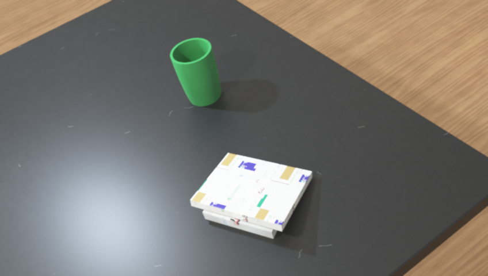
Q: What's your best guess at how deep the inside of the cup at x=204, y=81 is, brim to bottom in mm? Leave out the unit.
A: 93
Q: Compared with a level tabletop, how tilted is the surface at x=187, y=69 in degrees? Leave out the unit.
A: 90
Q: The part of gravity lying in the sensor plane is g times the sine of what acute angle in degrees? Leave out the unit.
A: 45
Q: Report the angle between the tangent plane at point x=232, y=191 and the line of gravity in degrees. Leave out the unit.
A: 78
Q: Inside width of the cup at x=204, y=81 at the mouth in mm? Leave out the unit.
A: 61
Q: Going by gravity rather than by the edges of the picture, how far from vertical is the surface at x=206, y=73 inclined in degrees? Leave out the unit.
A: 1
